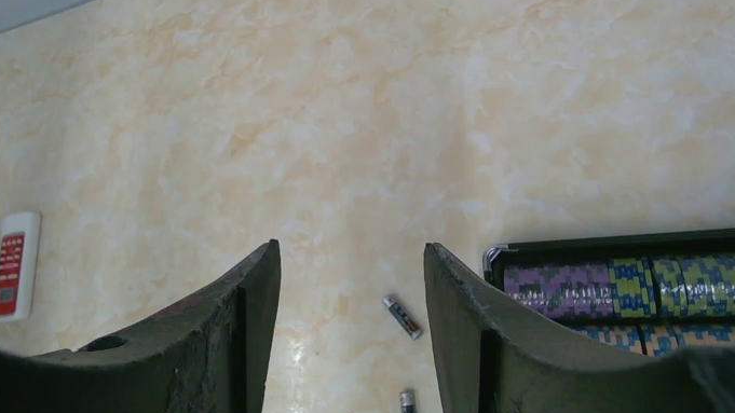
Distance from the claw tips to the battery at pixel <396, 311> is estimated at 25.5 cm.
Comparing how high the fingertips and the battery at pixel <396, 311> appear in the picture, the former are higher.
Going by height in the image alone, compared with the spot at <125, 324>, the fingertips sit higher.
